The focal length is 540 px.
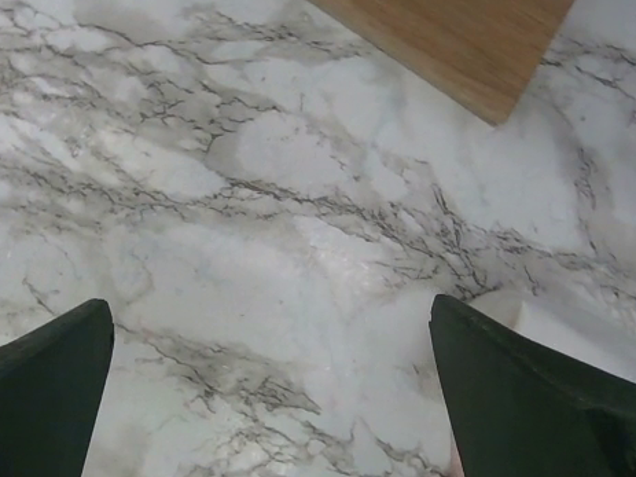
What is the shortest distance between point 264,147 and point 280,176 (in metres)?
0.020

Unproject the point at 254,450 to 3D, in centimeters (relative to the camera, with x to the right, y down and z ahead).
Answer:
(-3.7, 12.5, 31.6)

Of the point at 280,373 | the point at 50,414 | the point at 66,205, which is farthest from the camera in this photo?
the point at 280,373

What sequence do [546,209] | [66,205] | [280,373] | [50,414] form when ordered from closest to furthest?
[50,414]
[66,205]
[280,373]
[546,209]

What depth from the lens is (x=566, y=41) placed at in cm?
35.7

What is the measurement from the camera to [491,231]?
1.135 ft

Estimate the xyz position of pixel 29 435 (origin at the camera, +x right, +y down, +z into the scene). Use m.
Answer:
(-0.054, 0.037, 0.098)

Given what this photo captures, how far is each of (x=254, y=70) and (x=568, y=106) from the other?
0.205 m

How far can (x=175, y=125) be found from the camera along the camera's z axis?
1.013 feet

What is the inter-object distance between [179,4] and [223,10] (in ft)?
0.084

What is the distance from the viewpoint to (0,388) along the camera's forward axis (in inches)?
3.46

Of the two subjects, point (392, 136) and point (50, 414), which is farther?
point (392, 136)

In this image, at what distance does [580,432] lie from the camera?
0.241ft

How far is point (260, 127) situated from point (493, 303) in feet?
0.593

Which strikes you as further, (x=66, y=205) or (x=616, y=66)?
(x=616, y=66)

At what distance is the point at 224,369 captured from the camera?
313 millimetres

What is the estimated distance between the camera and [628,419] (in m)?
0.065

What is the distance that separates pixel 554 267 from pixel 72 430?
1.037 feet

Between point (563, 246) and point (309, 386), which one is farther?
point (563, 246)

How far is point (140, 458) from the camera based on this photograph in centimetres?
30.4

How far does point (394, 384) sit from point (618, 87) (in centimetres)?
24.6

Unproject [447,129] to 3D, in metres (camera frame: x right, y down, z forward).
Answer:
(0.080, -0.068, 0.341)

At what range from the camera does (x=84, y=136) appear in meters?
0.299
